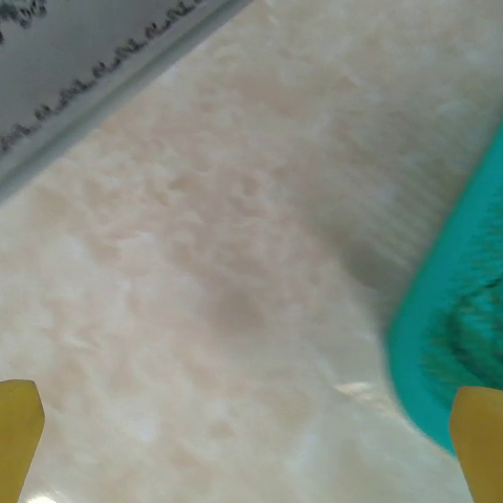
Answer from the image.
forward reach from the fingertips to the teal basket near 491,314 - 15.2 cm
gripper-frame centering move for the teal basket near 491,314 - 15.9 cm to the right and 7.9 cm down
